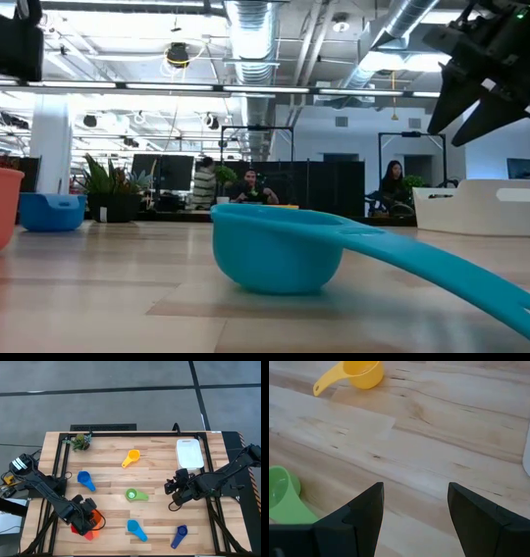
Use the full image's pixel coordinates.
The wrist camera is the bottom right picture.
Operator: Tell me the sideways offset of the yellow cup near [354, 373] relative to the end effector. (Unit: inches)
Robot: left by 3.7
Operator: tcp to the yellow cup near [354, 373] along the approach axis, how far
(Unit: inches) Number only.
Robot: 10.2
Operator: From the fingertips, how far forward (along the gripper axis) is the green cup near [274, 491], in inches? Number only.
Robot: 5.6
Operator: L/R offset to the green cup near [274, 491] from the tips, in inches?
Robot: left by 8.2
